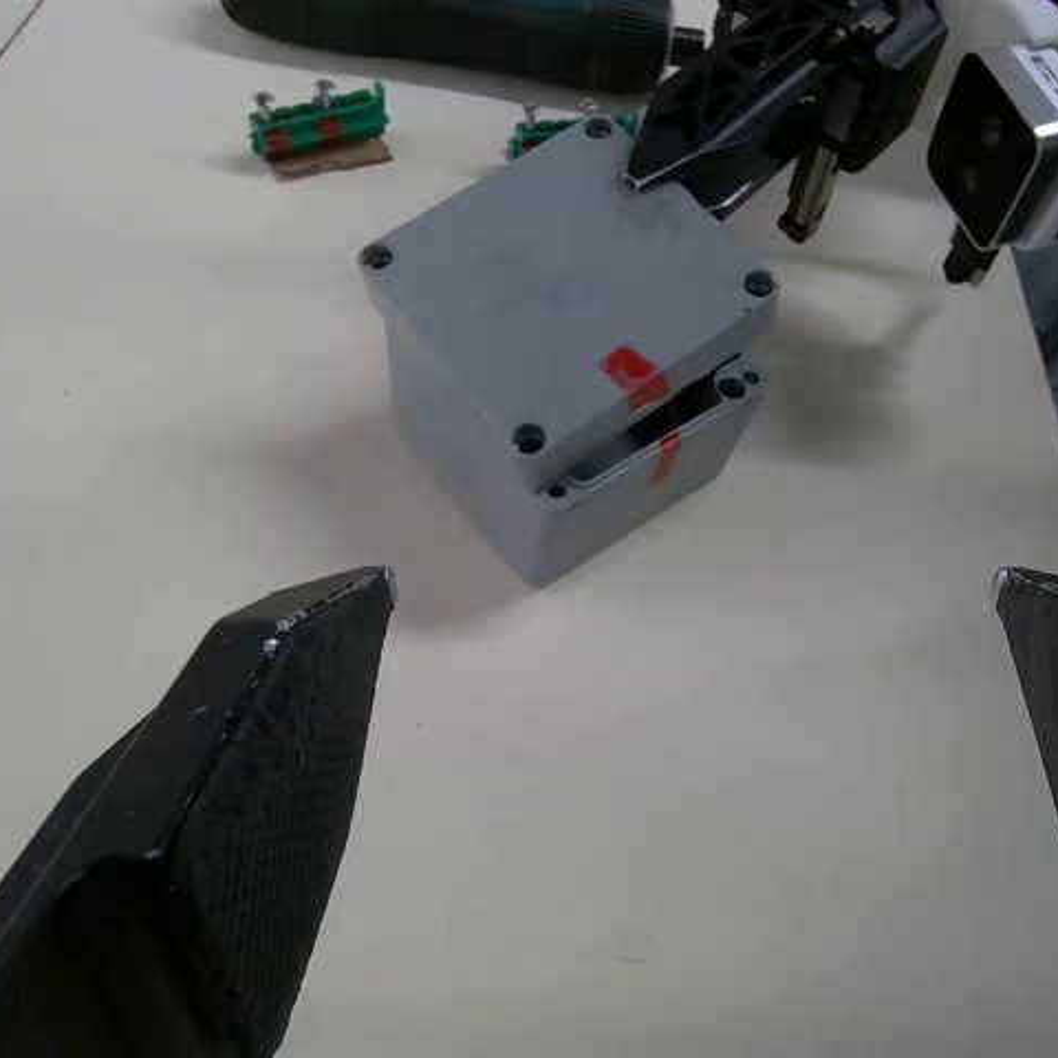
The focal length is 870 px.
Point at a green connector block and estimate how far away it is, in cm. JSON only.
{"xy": [309, 126], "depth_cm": 29.7}
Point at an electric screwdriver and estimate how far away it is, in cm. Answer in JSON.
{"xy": [594, 45], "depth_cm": 32.9}
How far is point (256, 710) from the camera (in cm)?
6.7
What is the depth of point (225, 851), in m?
0.062
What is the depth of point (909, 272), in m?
0.331
